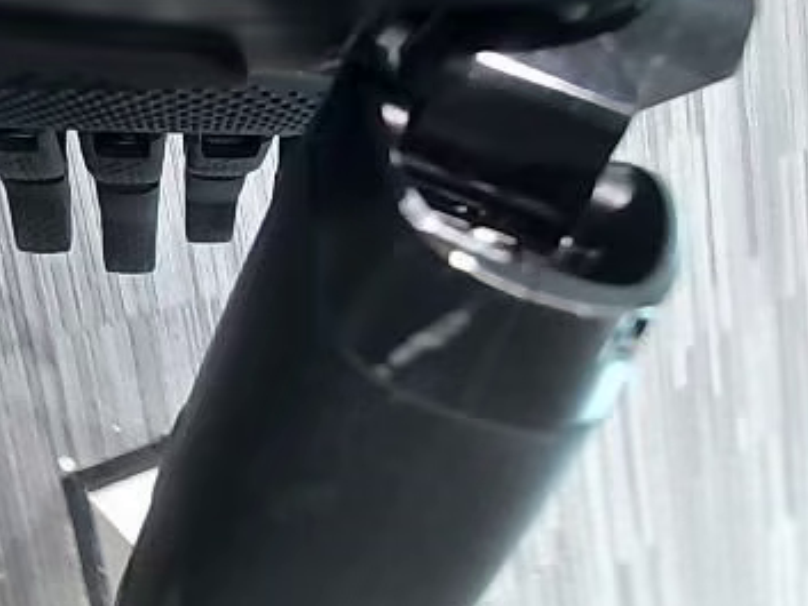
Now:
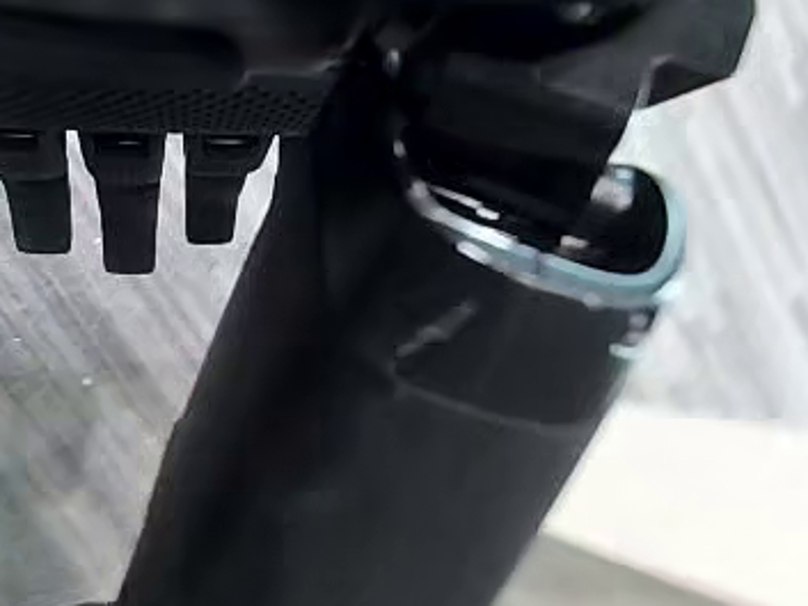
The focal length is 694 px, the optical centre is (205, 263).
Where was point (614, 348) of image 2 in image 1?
on the gripper
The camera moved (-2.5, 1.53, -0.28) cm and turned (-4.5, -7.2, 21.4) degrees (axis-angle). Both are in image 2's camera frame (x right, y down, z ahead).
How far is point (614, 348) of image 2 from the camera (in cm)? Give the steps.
Same point in image 1: it moves with the camera, so can't triangulate
Depth: about 6.2 cm
